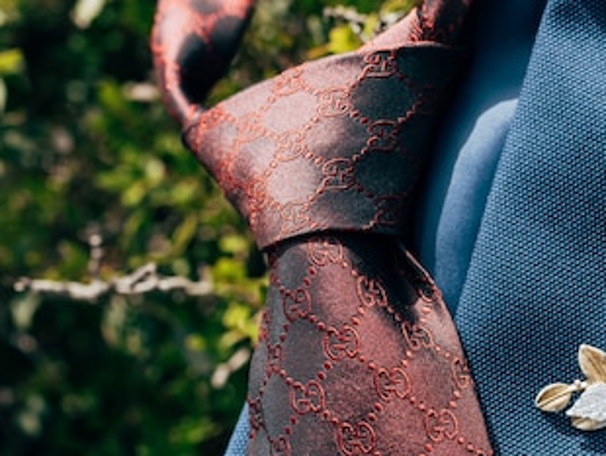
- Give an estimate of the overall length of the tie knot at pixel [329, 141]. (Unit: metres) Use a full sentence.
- The longest side of the tie knot at pixel [329, 141] is approximately 0.054m.
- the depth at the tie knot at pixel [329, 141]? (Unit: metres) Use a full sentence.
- The photo places the tie knot at pixel [329, 141] at a depth of 0.330m.
